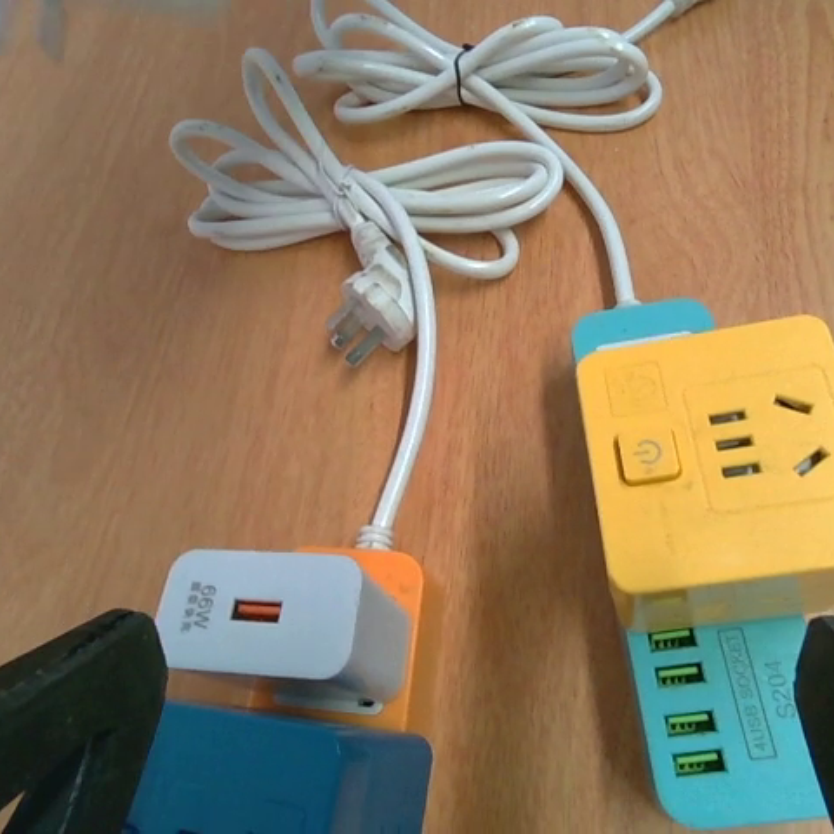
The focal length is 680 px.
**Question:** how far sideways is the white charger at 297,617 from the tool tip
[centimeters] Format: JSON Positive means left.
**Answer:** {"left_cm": 4.3}

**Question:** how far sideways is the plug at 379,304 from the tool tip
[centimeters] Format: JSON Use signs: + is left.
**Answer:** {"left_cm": 4.0}

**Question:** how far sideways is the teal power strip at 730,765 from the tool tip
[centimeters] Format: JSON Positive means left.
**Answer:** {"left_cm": -6.4}

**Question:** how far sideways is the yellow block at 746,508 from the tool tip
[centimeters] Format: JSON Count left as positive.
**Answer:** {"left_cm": -5.6}

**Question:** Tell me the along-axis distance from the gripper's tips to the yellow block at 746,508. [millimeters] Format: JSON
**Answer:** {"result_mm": 50}

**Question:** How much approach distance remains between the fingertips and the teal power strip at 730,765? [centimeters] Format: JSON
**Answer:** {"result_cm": 4.6}

